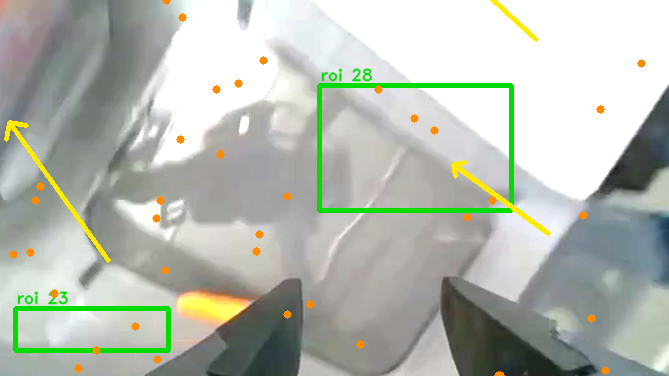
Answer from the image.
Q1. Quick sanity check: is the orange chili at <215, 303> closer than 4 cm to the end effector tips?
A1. no

